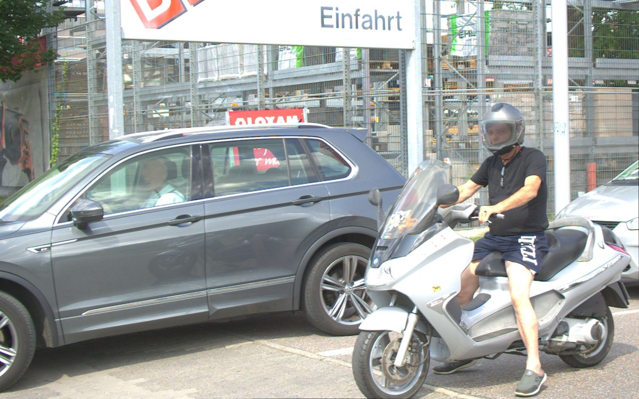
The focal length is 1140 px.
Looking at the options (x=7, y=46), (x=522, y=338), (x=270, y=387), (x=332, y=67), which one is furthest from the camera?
(x=7, y=46)

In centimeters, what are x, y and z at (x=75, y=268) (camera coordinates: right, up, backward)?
(-164, -49, -769)

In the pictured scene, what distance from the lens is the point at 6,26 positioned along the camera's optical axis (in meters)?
25.4

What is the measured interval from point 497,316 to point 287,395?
1.34 metres

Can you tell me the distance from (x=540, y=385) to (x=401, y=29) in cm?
851

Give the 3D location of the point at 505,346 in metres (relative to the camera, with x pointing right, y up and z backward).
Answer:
(1.08, -0.86, -6.51)

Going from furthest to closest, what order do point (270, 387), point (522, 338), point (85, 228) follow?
point (85, 228) > point (270, 387) > point (522, 338)

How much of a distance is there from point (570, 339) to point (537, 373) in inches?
18.5

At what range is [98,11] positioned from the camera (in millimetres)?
26395

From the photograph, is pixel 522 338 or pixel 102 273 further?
pixel 102 273

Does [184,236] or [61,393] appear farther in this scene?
[184,236]

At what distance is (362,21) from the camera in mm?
14024

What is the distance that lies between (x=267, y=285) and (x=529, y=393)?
238 cm

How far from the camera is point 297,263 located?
8.35 m

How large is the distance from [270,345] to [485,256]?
81.2 inches

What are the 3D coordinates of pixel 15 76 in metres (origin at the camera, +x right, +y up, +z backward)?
(-7.21, 2.82, -27.26)

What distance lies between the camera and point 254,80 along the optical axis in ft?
64.8

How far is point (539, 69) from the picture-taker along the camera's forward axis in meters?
17.6

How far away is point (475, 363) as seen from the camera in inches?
279

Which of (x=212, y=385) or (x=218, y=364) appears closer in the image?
(x=212, y=385)

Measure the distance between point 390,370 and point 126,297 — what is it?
2.29 meters

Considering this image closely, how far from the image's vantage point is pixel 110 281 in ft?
25.5

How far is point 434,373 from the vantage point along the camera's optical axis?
6.52 meters
